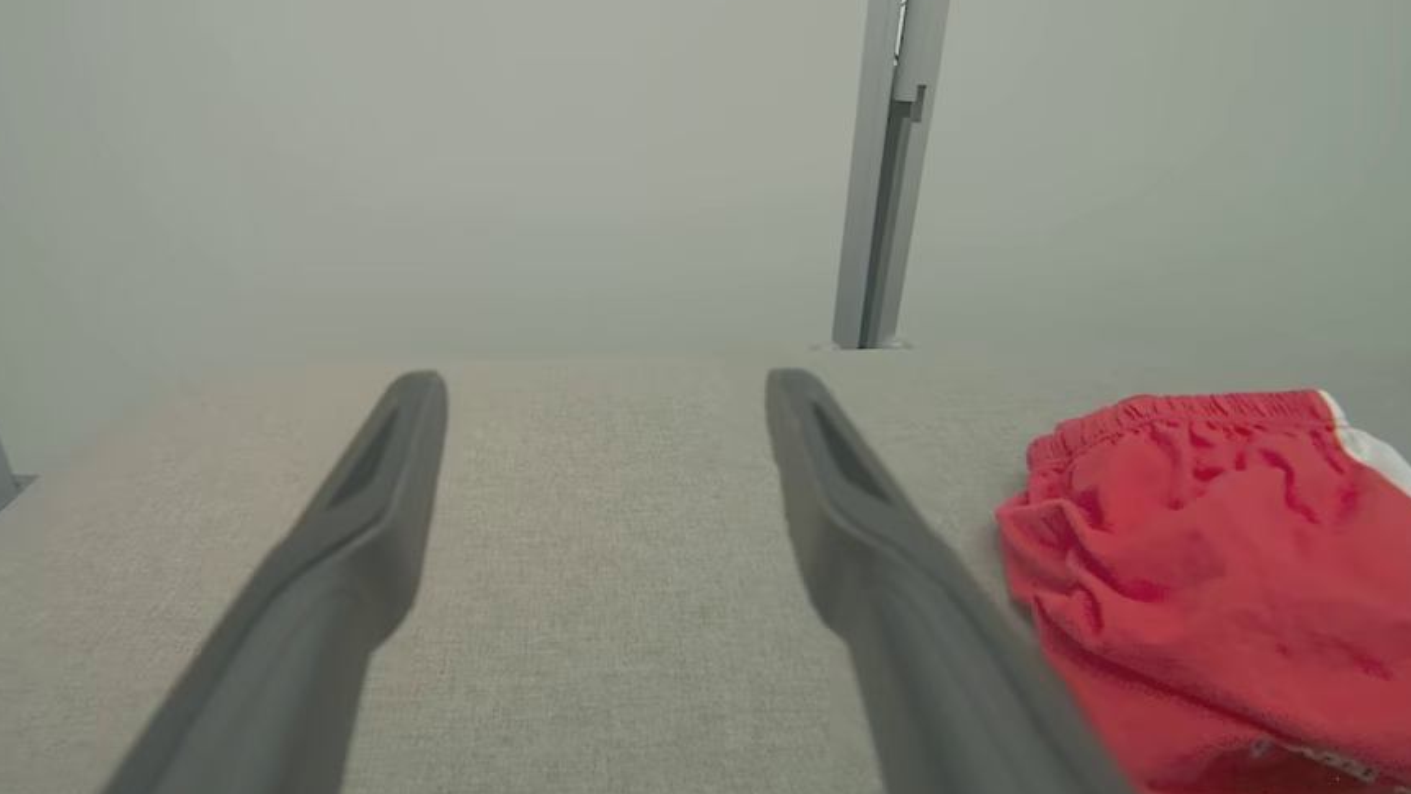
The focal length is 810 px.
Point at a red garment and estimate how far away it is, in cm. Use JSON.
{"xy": [1308, 650], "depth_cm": 20.6}
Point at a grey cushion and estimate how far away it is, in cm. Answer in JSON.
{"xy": [609, 740], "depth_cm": 25.1}
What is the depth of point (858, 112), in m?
0.780
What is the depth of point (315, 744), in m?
0.065
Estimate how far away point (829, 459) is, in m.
0.086
